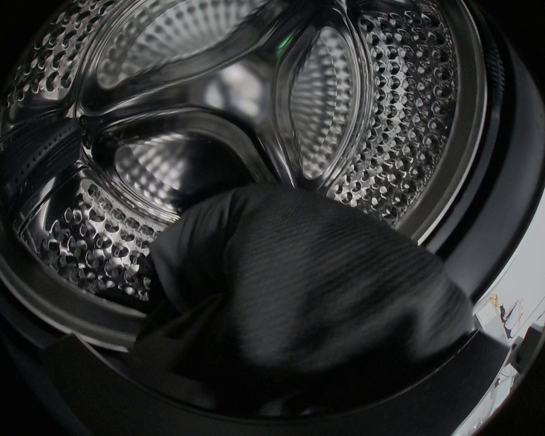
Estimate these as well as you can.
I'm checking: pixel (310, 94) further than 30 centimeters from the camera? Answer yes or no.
no
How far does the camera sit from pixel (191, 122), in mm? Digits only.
154
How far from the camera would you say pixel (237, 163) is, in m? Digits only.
0.215
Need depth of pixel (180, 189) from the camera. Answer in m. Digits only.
0.227
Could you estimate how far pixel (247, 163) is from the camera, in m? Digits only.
0.218
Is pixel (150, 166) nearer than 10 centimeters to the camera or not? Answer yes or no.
no
